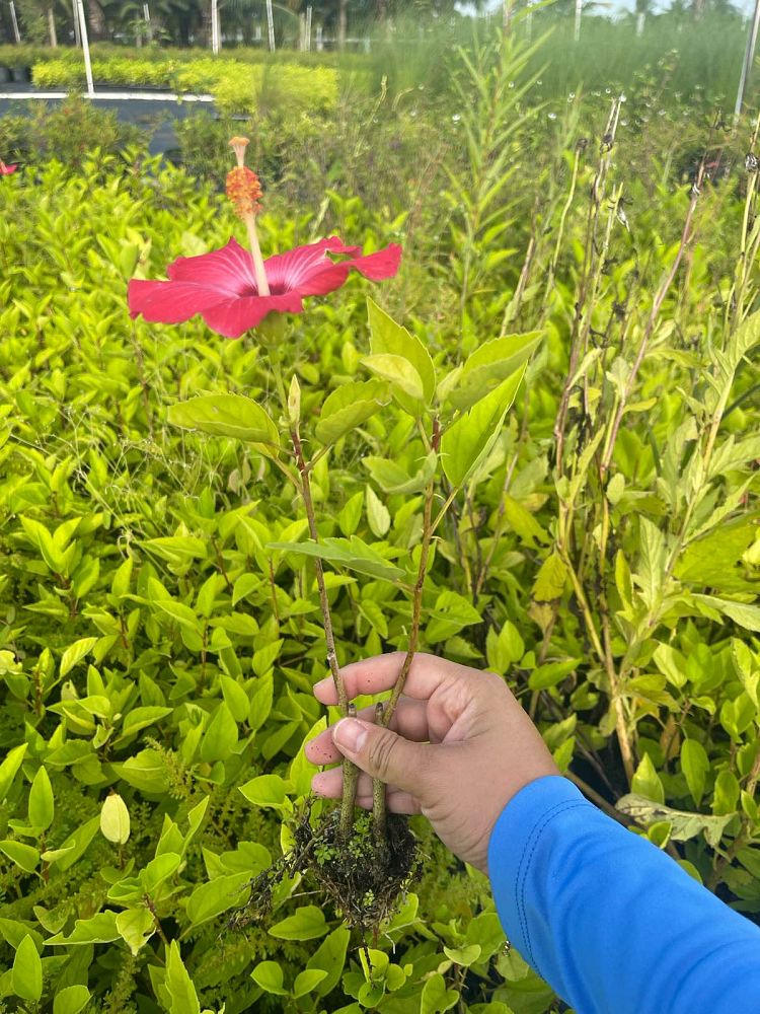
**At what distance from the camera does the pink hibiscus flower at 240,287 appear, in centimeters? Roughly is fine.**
Somewhere near 52 centimeters.

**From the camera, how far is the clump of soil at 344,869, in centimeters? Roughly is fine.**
Roughly 50 centimeters.

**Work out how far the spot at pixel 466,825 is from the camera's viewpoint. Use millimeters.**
Somewhere near 465 millimeters.

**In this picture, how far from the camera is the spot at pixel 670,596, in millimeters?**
About 614 millimeters from the camera.

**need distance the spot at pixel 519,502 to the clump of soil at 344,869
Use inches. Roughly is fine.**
I get 13 inches.

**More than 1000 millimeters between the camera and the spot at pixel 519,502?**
nope

